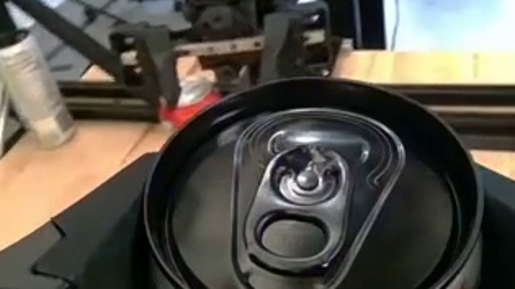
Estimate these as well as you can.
the canned beverage at [18, 59] how wide
(in m) No need to be exact. Number only. 0.06
Which of the canned beverage at [18, 59] and the lid at [313, 222] is at the greater distance from the camera? canned beverage
